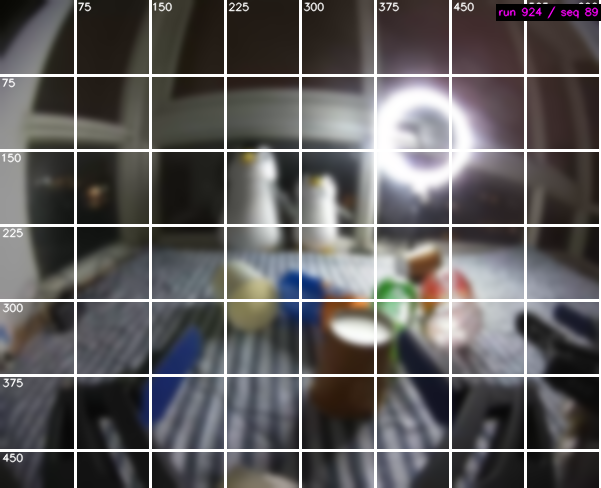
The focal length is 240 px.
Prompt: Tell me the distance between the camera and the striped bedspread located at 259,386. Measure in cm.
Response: It's about 19.6 cm away.

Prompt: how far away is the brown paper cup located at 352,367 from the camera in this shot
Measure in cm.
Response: Somewhere near 15.2 cm.

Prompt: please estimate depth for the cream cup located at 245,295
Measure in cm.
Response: Somewhere near 27.2 cm.

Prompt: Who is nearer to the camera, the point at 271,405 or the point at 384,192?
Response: The closer one is the point at 271,405.

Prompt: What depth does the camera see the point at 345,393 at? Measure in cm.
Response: Depth: 15.7 cm.

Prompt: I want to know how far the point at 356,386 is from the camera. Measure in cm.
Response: 15.4 cm, roughly.

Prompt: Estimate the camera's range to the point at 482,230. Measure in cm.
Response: 73.3 cm from the camera.

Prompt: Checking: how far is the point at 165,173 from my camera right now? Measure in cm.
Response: The point at 165,173 sits about 65.9 cm away.

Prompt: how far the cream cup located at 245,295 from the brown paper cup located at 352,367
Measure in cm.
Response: My estimate is 16.0 cm.

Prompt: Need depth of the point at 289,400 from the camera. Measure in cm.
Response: 18.2 cm.

